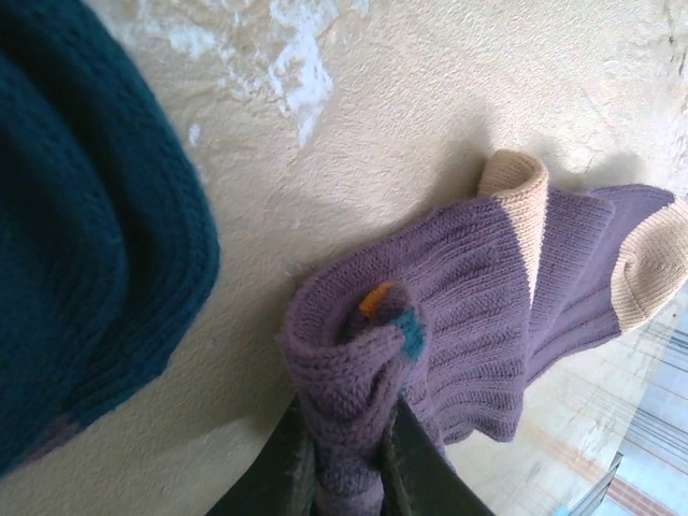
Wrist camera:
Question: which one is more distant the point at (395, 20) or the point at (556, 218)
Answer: The point at (556, 218)

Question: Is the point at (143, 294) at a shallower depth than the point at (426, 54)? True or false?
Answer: True

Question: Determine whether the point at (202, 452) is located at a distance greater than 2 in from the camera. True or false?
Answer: True

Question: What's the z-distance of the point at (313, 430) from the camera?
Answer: 2.8 in

